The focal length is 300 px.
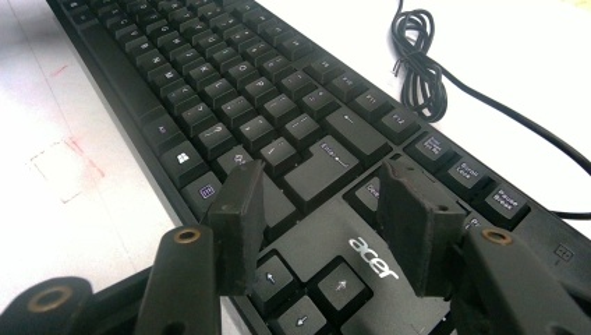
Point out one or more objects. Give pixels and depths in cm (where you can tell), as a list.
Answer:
- keyboard [230,90]: 17.2 cm
- cable coil [418,63]

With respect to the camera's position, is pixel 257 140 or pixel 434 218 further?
pixel 257 140

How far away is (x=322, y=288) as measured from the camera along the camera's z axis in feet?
0.371

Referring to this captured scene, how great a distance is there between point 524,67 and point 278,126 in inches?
7.61

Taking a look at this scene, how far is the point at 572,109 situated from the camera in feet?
0.641

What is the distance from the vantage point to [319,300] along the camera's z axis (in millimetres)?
113

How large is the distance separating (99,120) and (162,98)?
0.157 feet

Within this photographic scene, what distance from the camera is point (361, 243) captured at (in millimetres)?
126

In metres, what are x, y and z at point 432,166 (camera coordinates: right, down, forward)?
(0.065, 0.000, 0.142)

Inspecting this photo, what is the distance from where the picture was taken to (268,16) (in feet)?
0.703

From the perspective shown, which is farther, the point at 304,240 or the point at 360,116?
the point at 360,116

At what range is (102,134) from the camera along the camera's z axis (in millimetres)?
182

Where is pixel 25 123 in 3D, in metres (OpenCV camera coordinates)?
(-0.168, -0.027, 0.188)

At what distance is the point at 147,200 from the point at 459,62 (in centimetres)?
22.9

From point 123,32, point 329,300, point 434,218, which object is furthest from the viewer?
point 123,32

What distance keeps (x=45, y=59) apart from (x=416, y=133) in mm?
265

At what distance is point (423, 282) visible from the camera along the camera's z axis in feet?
0.241

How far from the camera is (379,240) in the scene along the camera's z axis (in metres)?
0.126
